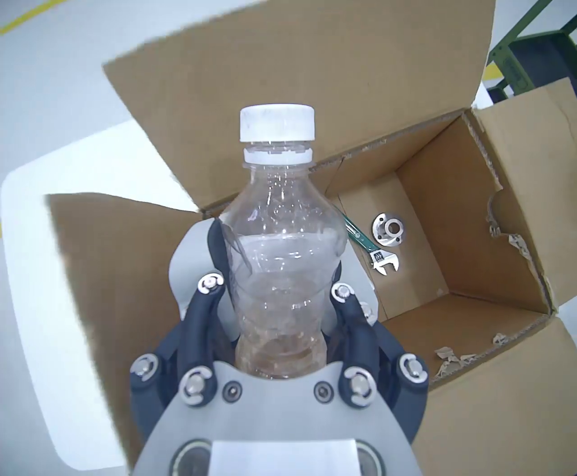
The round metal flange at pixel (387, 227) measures 5.3cm across.
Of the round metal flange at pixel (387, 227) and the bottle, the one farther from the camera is the round metal flange.
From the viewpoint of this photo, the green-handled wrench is 35.2cm away.
